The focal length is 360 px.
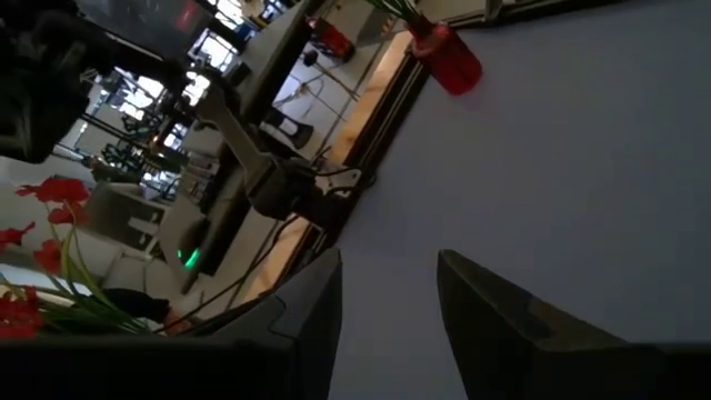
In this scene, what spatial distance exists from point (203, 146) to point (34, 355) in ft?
3.622

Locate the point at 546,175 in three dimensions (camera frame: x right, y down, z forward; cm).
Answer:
(19.1, -2.7, 36.7)

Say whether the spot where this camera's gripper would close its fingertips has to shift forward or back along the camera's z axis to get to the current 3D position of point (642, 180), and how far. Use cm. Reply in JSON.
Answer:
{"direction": "forward", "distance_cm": 19.1}

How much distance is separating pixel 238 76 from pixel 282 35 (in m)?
0.168

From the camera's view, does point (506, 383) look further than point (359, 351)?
No

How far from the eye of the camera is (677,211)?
273 millimetres

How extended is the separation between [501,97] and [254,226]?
0.596m

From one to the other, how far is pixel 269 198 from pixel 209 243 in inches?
16.46

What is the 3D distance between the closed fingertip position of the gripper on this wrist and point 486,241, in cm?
30.1

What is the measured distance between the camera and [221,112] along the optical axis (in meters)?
0.615

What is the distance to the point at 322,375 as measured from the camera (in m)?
0.077

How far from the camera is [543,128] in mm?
394

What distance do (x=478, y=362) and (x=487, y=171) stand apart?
1.226 ft

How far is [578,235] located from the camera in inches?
12.49

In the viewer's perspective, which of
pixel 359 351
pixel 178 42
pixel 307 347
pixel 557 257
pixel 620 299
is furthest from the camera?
pixel 178 42

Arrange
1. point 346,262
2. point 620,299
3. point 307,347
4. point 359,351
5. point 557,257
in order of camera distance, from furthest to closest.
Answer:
point 346,262 > point 359,351 > point 557,257 > point 620,299 > point 307,347

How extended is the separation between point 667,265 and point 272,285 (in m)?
0.560

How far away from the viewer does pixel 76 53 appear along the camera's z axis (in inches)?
13.52

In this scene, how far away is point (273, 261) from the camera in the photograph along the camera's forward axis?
0.691m

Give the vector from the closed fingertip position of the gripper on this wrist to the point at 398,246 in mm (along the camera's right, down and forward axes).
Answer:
(41, 40, 366)

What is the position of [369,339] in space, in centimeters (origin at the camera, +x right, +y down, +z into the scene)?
(1.3, 16.8, 43.8)

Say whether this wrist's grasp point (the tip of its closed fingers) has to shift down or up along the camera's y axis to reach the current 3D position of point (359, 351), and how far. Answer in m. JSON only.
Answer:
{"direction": "down", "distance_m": 0.165}

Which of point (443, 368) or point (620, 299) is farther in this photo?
point (443, 368)

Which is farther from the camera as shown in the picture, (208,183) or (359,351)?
(208,183)

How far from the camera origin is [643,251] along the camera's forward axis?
10.91 inches

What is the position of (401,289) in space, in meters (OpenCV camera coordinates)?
(0.052, 0.107, 0.436)

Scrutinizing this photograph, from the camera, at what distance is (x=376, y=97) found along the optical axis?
0.689 m
